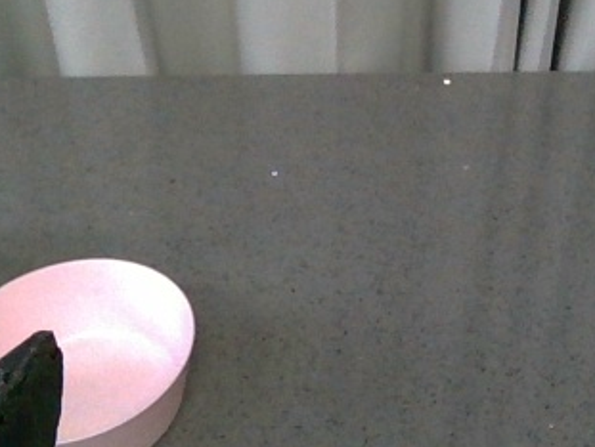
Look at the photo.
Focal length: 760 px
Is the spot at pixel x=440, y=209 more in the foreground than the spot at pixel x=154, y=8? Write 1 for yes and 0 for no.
1
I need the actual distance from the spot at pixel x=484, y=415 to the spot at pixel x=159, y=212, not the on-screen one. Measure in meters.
roughly 0.262 m
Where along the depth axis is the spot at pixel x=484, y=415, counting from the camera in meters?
roughly 0.383 m
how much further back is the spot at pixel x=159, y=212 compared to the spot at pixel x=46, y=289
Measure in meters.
roughly 0.114 m
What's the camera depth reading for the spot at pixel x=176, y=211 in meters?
roughly 0.534 m
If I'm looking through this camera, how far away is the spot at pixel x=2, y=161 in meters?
roughly 0.594 m
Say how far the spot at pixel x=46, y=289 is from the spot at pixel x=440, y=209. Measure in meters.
roughly 0.264 m
